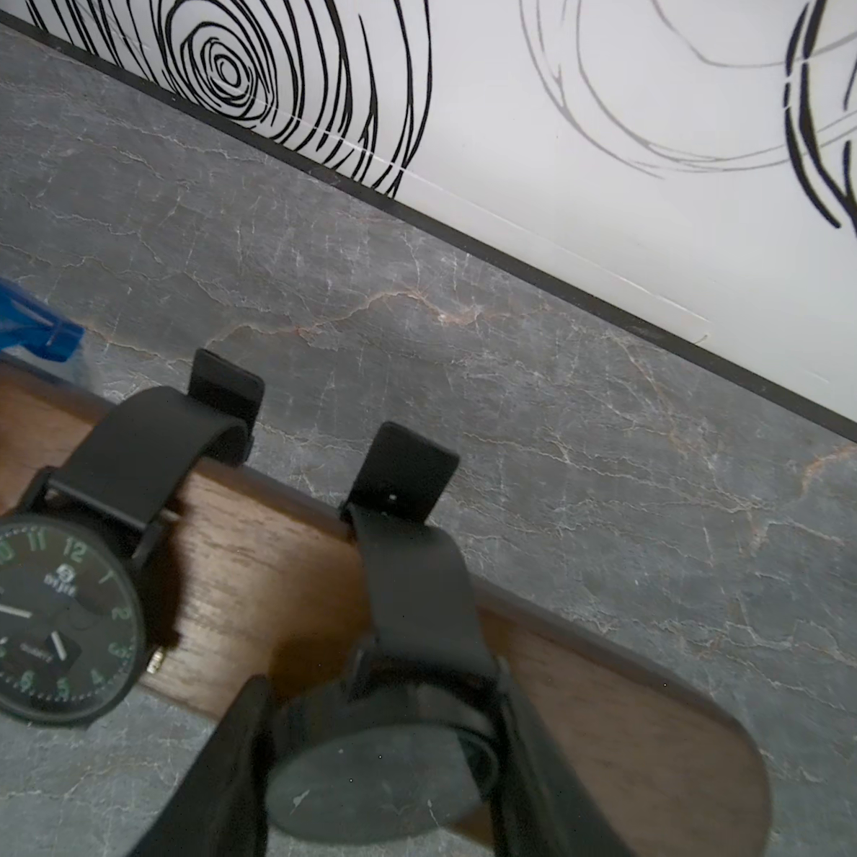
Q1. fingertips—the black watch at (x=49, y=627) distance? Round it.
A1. 6 centimetres

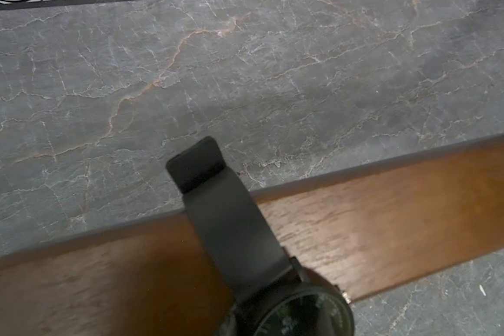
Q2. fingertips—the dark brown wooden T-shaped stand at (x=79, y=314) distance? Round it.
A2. 6 centimetres

